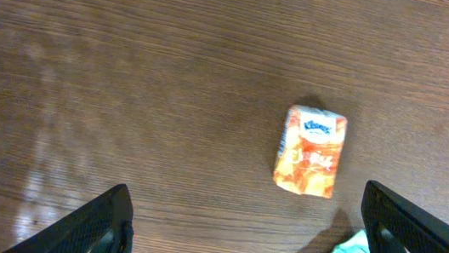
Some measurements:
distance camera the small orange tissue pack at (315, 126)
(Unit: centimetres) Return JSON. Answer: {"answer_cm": 24.9}
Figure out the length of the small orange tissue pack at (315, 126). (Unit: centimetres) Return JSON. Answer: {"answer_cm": 7.8}
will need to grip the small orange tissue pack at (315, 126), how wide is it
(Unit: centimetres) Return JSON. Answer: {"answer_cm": 5.2}
